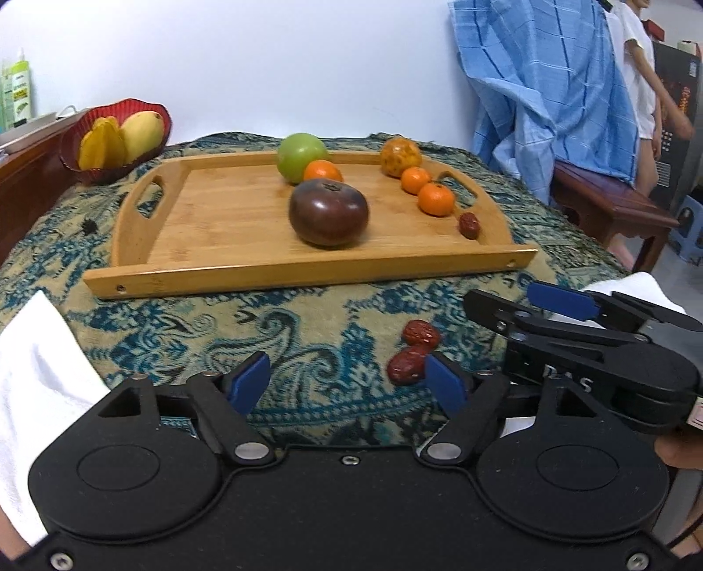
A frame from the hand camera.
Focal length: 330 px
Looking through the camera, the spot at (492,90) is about 70.2 centimeters away.
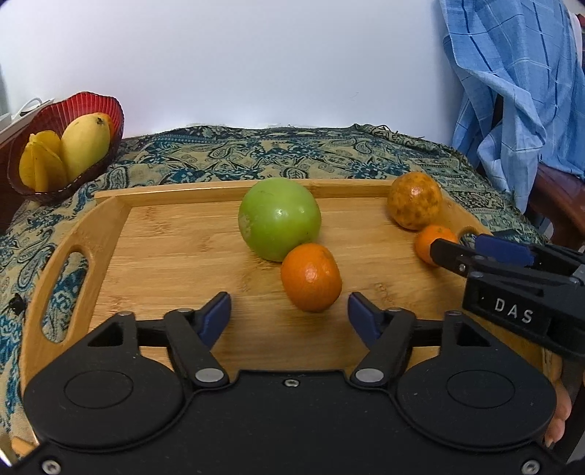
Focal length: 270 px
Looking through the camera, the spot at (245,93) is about 51.0 centimeters away.
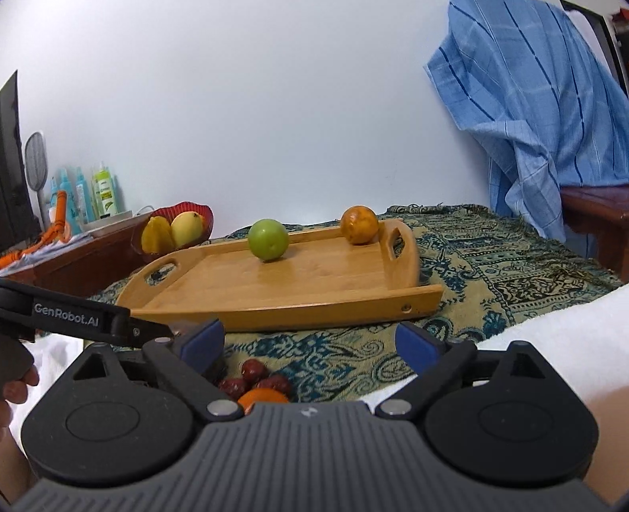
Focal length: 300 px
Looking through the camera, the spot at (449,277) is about 29.1 centimeters away.
